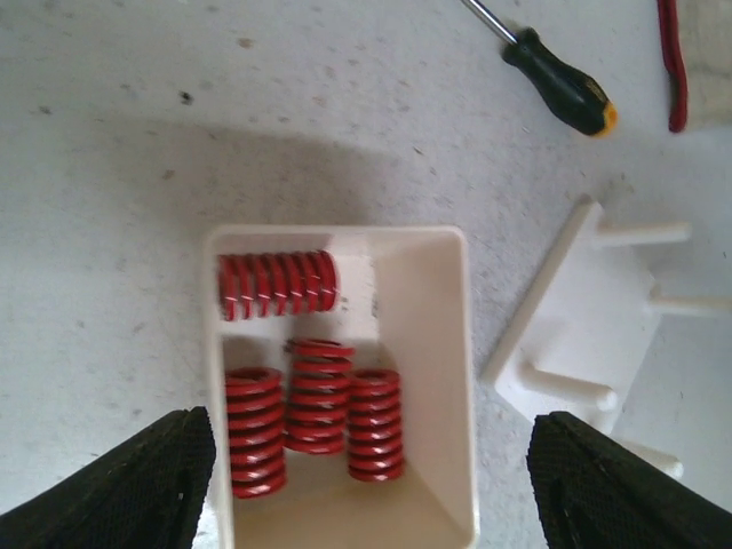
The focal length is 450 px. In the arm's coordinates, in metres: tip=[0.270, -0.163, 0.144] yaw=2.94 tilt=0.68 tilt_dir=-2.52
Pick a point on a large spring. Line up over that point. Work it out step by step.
Large spring: pixel (255, 408)
Going straight down, the gripper lands at: (243, 359)
Gap right in the picture ≈ -0.001 m
Gap up in the picture ≈ -0.017 m
Picture right, in the arm's axes = (cos(yaw), sin(yaw)) = (cos(2.94), sin(2.94)) = (-0.980, 0.200)
Picture up, in the arm's axes = (-sin(yaw), cos(yaw)) = (-0.200, -0.980)
Move = gap right × picture right + gap up × picture up = -0.001 × (-0.980, 0.200) + (-0.017) × (-0.200, -0.980) = (0.004, 0.016) m
Target = tip + move = (0.270, -0.163) + (0.004, 0.016) = (0.274, -0.147) m
Length of the move = √(0.004² + 0.016²) = 0.016 m
Lined up before moving (within 0.02 m)? 0.016 < 0.02, so yes
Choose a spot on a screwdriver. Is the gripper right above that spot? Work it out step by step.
Screwdriver: pixel (573, 96)
Going straight down, the gripper lands at: (243, 359)
Gap right in the picture ≈ 0.213 m
Gap up in the picture ≈ 0.163 m
Picture right, in the arm's axes = (cos(yaw), sin(yaw)) = (cos(2.94), sin(2.94)) = (-0.980, 0.200)
Picture up, in the arm's axes = (-sin(yaw), cos(yaw)) = (-0.200, -0.980)
Move = gap right × picture right + gap up × picture up = 0.213 × (-0.980, 0.200) + 0.163 × (-0.200, -0.980) = (-0.241, -0.117) m
Target = tip + move = (0.270, -0.163) + (-0.241, -0.117) = (0.029, -0.280) m
Length of the move = √((-0.241)² + (-0.117)²) = 0.268 m
Lined up (within 0.02 m)? 0.268 ≥ 0.02, so no
